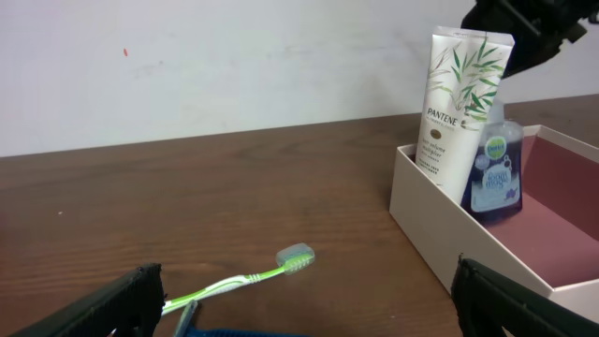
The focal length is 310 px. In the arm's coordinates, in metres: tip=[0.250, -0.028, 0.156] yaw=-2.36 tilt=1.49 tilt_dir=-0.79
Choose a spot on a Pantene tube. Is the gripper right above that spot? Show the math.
Pantene tube: pixel (460, 111)
Where the gripper would land: below the picture
Error right in the picture ≈ 0.136 m
Error up in the picture ≈ 0.184 m
Picture right, in the arm's axes = (cos(yaw), sin(yaw)) = (cos(-2.36), sin(-2.36)) = (-0.710, -0.704)
Picture up, in the arm's axes = (-sin(yaw), cos(yaw)) = (0.704, -0.710)
Move = error right * picture right + error up * picture up = 0.136 * (-0.710, -0.704) + 0.184 * (0.704, -0.710) = (0.033, -0.226) m
Goal = tip + move = (0.250, -0.028) + (0.033, -0.226) = (0.283, -0.254) m
Length of the move = sqrt(0.033^2 + (-0.226)^2) = 0.228 m
Lined up (within 0.02 m)? 0.228 >= 0.02, so no
